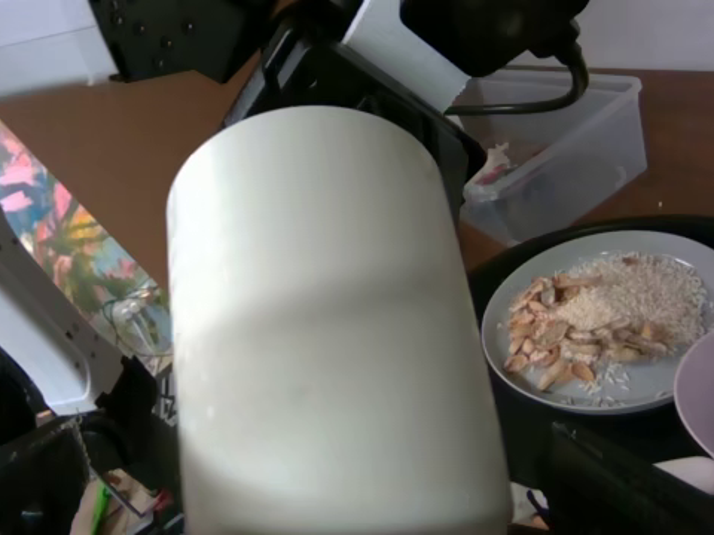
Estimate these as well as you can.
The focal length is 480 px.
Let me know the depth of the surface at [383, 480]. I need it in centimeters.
Its depth is about 7.6 cm.
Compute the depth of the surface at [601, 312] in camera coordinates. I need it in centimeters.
40.0 cm.
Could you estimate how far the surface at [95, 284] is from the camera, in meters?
Looks like 2.558 m.
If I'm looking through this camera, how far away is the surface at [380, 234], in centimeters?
About 9.4 cm.
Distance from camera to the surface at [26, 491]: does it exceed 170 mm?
No
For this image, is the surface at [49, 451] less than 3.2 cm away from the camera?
No
